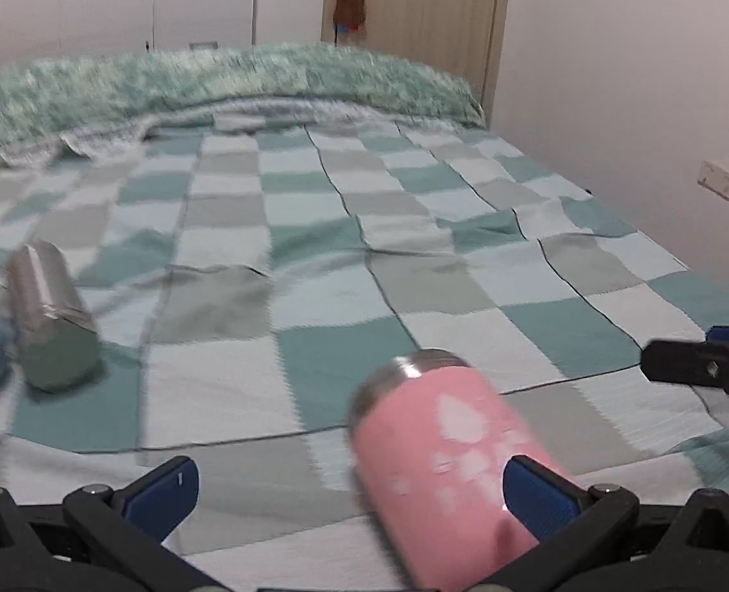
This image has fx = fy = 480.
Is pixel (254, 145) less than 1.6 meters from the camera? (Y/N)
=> Y.
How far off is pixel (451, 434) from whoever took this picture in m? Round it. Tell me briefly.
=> It's 0.19 meters away.
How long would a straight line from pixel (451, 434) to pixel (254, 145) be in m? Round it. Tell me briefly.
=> My estimate is 0.74 meters.
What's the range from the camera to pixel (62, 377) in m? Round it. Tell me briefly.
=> 0.28 meters, roughly.
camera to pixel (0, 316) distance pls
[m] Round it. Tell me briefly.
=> Depth: 0.28 meters.
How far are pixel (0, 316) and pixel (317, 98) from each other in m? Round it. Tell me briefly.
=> About 0.81 meters.
